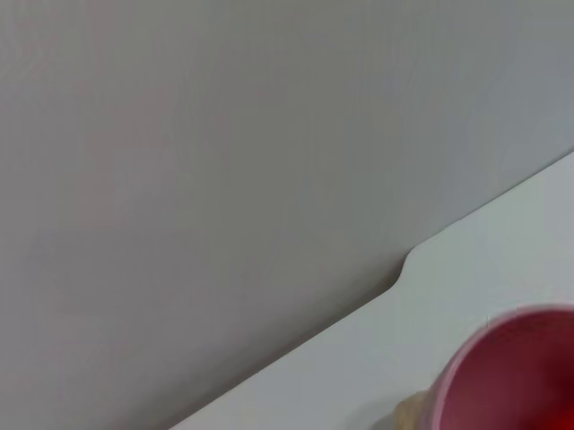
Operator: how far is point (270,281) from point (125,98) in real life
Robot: approximately 19.3 cm
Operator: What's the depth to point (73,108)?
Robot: approximately 25.7 cm
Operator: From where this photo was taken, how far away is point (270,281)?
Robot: approximately 41.5 cm
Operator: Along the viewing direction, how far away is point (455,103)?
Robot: approximately 43.3 cm
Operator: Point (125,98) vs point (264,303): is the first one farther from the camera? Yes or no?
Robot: no
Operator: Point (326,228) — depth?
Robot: approximately 42.1 cm
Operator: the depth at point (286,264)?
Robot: approximately 41.6 cm
